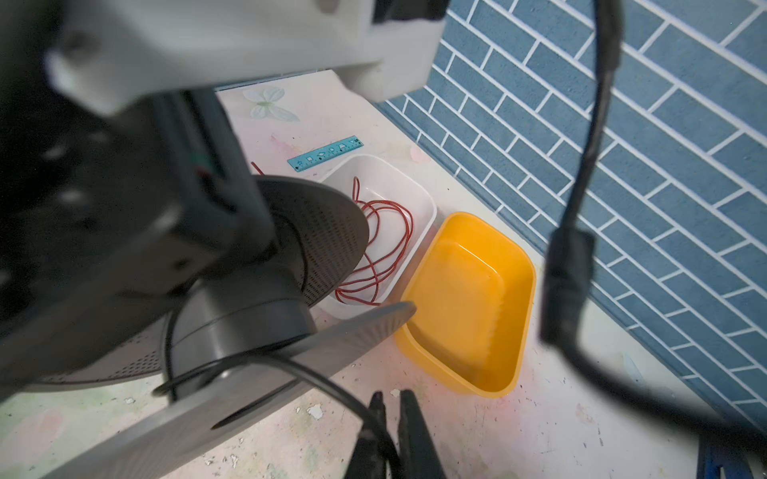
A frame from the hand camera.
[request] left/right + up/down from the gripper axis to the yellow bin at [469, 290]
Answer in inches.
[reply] right 5.3, down 6.6
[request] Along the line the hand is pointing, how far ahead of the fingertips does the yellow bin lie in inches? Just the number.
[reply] 12.1
